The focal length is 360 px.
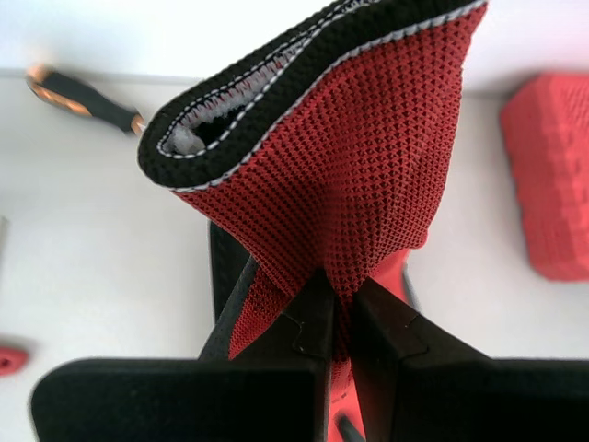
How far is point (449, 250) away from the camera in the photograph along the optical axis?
318mm

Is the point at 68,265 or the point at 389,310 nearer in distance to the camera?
the point at 389,310

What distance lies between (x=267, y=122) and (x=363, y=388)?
0.062 meters

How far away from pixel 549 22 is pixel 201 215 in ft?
1.002

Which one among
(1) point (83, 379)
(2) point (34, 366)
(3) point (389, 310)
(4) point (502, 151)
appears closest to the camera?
(1) point (83, 379)

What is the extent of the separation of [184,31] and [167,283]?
18.9 cm

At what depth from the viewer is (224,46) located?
276 mm

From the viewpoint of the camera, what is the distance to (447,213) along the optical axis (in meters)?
0.326

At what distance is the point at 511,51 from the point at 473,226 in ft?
0.492

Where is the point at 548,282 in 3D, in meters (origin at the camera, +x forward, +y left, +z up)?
(0.323, -0.222, -0.055)

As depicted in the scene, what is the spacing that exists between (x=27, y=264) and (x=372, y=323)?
0.989ft

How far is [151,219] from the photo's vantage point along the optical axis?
29.1 centimetres

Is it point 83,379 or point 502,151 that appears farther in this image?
point 502,151

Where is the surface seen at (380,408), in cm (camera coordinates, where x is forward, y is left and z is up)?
(6.8, -1.5, -3.5)

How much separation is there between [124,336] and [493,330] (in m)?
0.302

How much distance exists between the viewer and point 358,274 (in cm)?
9.2

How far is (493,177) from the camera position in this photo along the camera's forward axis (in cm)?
33.9

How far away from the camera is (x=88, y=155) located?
29.4 centimetres

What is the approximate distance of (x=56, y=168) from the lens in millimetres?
288

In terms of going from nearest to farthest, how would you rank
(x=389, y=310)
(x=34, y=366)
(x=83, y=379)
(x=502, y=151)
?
(x=83, y=379)
(x=389, y=310)
(x=34, y=366)
(x=502, y=151)

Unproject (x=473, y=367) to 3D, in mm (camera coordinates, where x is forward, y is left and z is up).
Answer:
(38, -18, -16)

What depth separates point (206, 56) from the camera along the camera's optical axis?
0.943 ft
